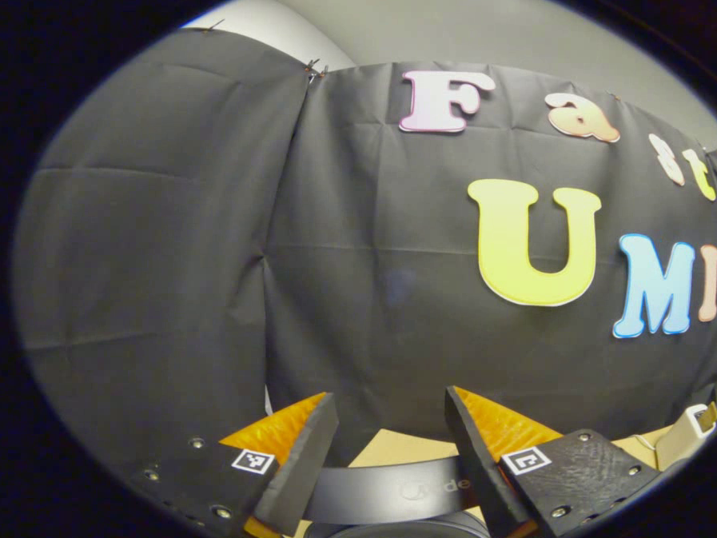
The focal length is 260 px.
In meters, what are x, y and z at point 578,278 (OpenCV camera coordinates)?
(0.479, 0.020, 0.407)

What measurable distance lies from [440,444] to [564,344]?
0.440m

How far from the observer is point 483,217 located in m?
0.508

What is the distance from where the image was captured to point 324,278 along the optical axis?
645 millimetres

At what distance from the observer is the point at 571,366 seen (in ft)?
1.312

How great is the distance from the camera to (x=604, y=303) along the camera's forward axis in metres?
0.375

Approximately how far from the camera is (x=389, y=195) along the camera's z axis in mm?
613

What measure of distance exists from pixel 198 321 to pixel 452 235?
65.2 centimetres

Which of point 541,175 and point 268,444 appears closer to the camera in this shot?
point 268,444

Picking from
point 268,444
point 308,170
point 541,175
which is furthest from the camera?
point 308,170

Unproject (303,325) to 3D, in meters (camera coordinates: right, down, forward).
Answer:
(-0.154, 0.174, 0.671)

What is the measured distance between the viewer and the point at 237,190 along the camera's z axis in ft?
2.067

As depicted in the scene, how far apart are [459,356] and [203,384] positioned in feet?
2.120

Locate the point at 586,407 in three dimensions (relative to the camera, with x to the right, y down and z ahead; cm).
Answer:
(57.3, 41.1, 36.0)

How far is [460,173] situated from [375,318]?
0.454 metres

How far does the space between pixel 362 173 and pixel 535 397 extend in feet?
2.628

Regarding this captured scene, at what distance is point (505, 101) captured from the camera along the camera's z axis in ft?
1.693

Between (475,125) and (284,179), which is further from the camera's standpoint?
(284,179)

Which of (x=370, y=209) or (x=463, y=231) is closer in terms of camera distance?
(x=463, y=231)

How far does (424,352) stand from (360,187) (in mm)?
499

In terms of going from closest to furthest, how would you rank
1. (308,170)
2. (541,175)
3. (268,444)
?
(268,444) → (541,175) → (308,170)

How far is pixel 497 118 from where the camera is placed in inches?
20.66

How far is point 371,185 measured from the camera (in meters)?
0.639
